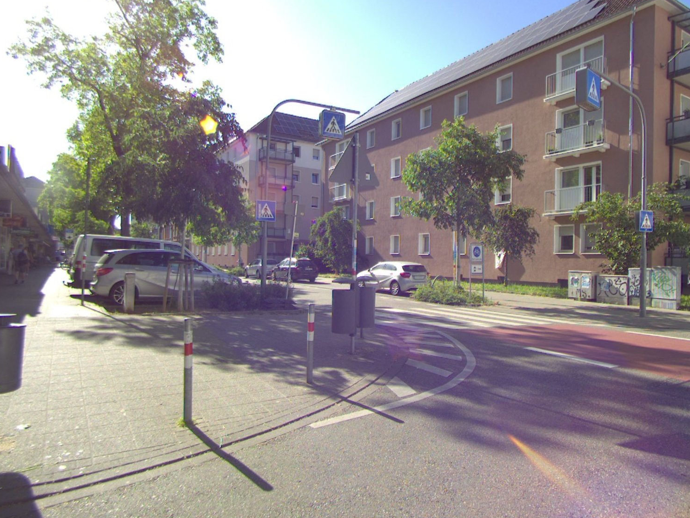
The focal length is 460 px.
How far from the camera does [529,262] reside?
24169 mm

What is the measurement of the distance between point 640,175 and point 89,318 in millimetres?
21060

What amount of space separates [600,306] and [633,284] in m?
2.75

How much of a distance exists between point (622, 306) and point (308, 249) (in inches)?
1164

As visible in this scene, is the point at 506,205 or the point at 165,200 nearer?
the point at 165,200

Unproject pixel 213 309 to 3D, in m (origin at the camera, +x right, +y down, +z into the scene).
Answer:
(-3.21, 1.17, 11.15)

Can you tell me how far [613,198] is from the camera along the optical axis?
1684cm

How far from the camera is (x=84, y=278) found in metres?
14.3

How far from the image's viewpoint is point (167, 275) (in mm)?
13213

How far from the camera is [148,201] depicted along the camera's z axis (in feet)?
35.1

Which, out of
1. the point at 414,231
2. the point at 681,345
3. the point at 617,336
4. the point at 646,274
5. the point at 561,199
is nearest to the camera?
the point at 681,345

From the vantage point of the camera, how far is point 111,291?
40.9ft

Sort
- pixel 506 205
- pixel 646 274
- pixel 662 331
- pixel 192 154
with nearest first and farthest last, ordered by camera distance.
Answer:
pixel 662 331, pixel 192 154, pixel 646 274, pixel 506 205

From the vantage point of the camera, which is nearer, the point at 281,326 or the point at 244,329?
the point at 244,329

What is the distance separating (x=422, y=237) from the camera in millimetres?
32200

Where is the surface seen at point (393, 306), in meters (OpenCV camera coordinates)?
(1.39, 1.34, 13.30)

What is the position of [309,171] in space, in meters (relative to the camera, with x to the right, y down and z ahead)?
(-4.29, -10.31, 55.67)

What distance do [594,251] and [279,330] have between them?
59.6 ft

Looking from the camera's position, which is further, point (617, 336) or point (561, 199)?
point (561, 199)

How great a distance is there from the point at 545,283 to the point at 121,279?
19.2 m

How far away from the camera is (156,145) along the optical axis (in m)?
10.6

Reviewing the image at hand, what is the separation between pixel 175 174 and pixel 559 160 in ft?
62.9

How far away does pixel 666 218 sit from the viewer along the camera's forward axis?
56.4ft
